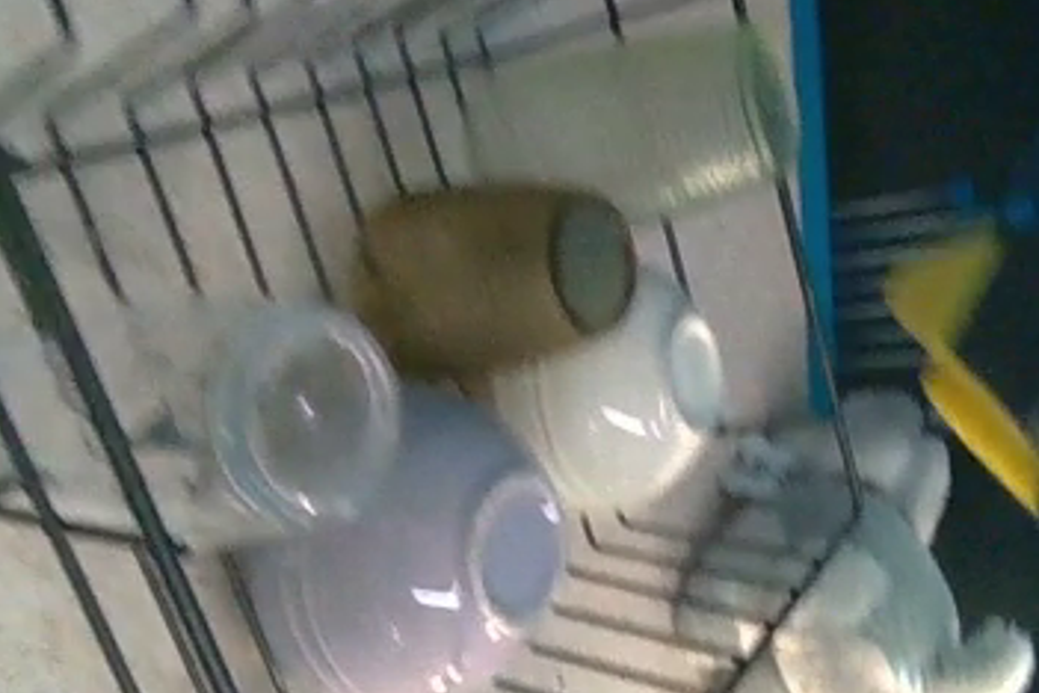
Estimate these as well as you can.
Side to side, the width of the brown cup is about 6.1 cm.
The estimated depth of the brown cup from the camera is 37.6 cm.
The span of the brown cup along its longest direction is 9.6 cm.
